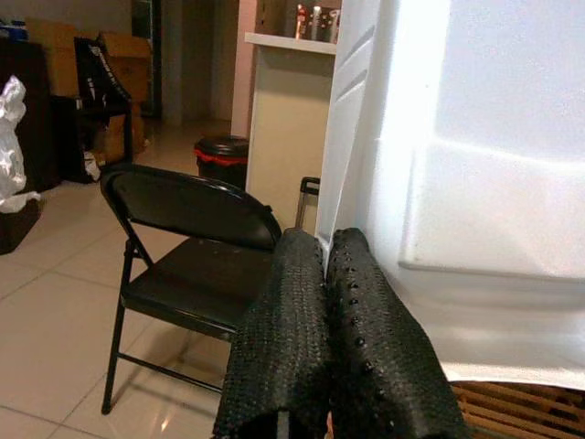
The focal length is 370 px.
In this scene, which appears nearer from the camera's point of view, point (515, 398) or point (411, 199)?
point (411, 199)

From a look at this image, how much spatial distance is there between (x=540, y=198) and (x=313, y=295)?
0.237 ft

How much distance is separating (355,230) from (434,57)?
0.173 feet

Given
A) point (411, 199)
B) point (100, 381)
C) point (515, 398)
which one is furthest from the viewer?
point (100, 381)

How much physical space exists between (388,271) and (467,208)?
0.026 metres

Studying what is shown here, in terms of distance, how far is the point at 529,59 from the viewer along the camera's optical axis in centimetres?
9.9

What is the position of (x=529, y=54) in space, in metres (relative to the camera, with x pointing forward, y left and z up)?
(0.099, -0.064, 0.043)

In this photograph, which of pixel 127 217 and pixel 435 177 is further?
pixel 127 217

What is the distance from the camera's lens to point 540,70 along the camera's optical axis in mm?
100

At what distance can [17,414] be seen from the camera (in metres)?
0.899

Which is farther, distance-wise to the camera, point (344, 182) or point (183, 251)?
point (183, 251)

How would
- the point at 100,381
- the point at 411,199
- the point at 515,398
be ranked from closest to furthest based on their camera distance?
the point at 411,199 → the point at 515,398 → the point at 100,381

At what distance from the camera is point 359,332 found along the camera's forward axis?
60 mm

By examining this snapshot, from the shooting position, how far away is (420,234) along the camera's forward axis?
0.301 feet

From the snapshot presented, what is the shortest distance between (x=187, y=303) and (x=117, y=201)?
0.272 meters

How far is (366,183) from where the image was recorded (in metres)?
0.096

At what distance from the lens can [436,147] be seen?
0.095m

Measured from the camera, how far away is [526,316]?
10.9 cm

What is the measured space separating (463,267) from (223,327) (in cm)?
76.1

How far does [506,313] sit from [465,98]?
0.063 metres

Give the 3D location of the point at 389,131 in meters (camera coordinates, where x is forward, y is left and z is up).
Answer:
(0.097, -0.026, 0.022)

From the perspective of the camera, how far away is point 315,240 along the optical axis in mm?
84

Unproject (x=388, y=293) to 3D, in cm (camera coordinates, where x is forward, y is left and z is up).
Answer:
(6.8, -1.8, -1.5)
